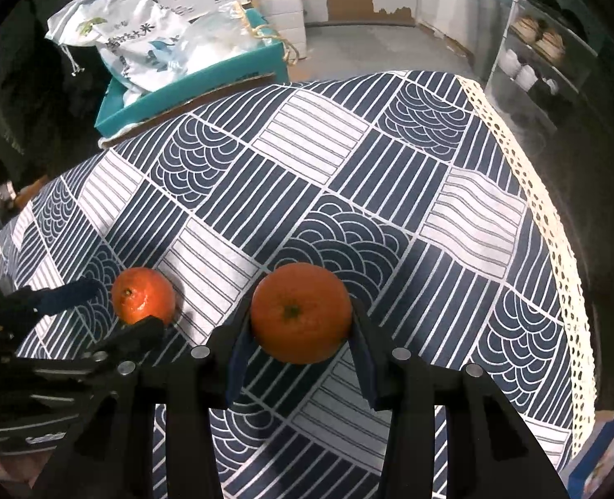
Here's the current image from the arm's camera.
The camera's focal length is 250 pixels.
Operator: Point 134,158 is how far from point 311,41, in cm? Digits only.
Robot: 124.9
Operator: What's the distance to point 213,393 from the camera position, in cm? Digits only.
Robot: 6.1
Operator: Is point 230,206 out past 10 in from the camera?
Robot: No.
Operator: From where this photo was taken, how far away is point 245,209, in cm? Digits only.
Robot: 18.2
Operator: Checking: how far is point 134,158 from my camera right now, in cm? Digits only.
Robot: 19.3
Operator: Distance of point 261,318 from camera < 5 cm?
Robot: No.
